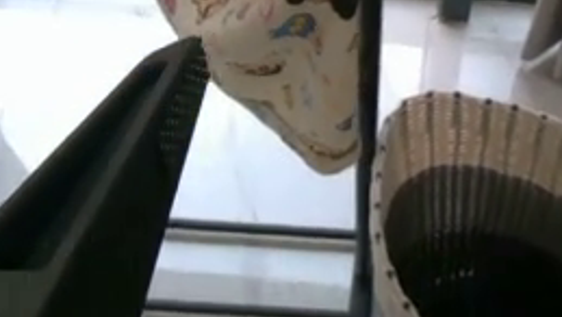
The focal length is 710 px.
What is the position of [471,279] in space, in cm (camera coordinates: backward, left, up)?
(-119.0, -32.4, -20.5)

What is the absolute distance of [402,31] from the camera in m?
1.614

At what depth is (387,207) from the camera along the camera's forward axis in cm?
99.3

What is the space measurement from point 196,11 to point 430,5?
1.075m

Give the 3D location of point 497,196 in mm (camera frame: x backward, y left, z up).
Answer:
(-1093, -343, -62)

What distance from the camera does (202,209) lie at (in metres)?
1.338

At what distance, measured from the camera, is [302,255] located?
129.6 centimetres

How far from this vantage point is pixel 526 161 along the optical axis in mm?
1006

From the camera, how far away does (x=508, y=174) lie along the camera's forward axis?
104.6cm

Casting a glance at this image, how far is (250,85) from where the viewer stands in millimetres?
711

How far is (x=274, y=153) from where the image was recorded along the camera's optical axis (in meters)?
1.383

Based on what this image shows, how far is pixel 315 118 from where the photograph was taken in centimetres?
71.1

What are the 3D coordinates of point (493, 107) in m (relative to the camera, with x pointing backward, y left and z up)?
(-0.950, -0.295, 0.070)
